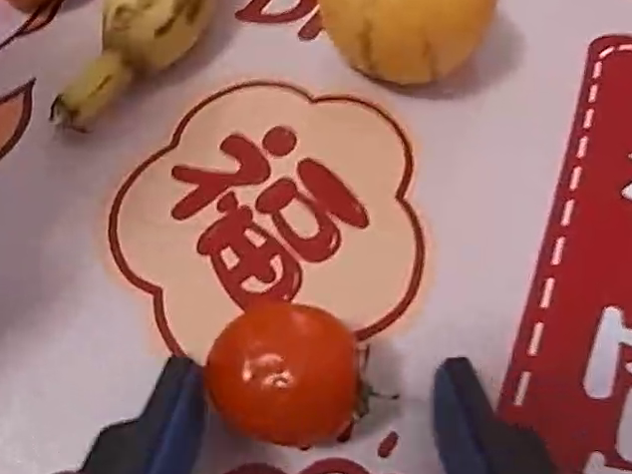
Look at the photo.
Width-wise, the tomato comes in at 3 centimeters.
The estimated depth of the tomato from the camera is 11 centimeters.
